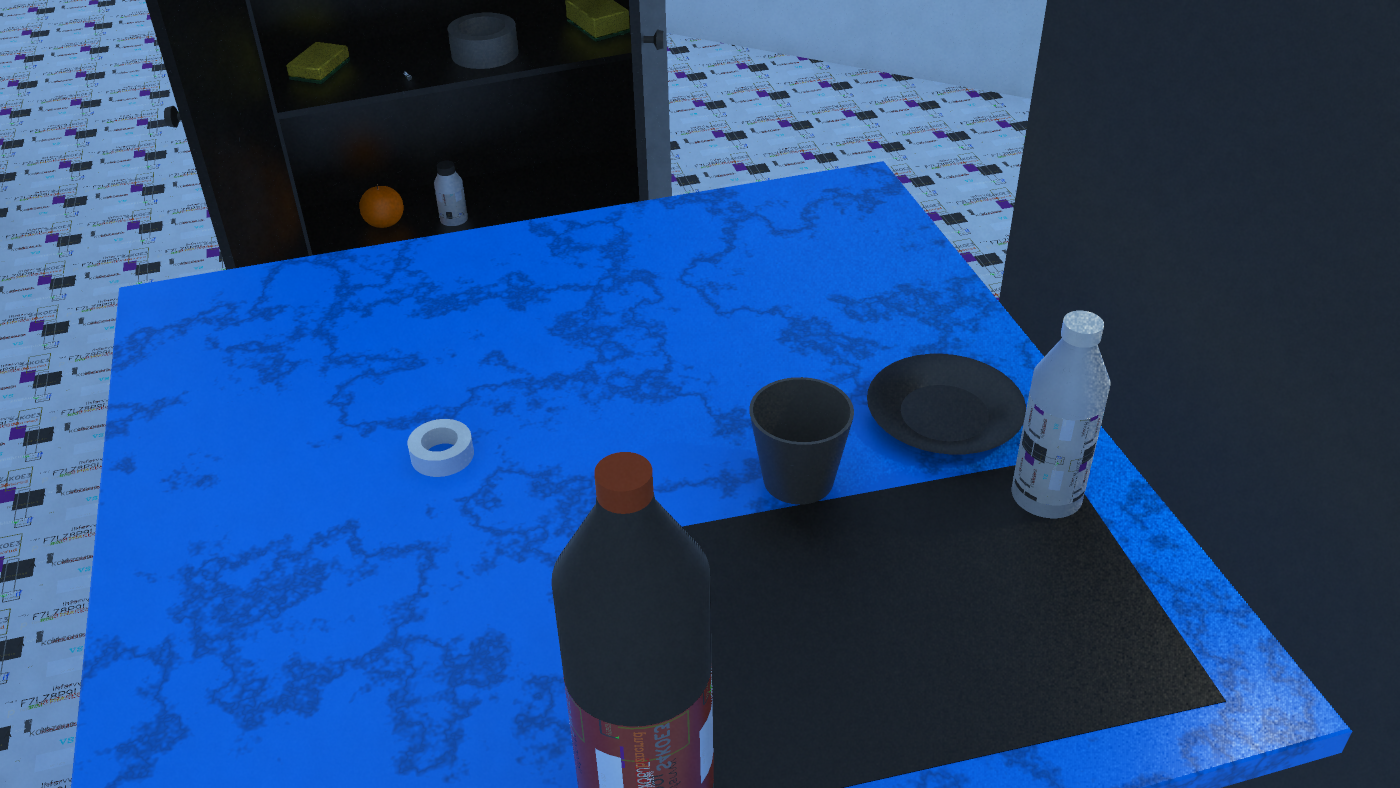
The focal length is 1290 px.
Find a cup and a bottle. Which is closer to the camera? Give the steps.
Cup: pixel (800, 421), depth ≈ 111.0 cm
Bottle: pixel (1062, 421), depth ≈ 100.4 cm
Depths: 100.4 < 111.0
Answer: bottle
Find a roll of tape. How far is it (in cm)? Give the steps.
Pixel: (444, 458)
Opposite edges: (410, 453), (471, 441)
Apparent size = √((471 − 410)² + (453 − 441)²) = 62 px
True size ≈ 5.3 cm
Distance from the camera = focal length × true size ÷ apparent size = 1290 × 5.3 ÷ 62 = 110.3 cm
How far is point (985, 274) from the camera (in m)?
2.642
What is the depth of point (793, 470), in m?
1.053
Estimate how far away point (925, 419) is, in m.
1.164
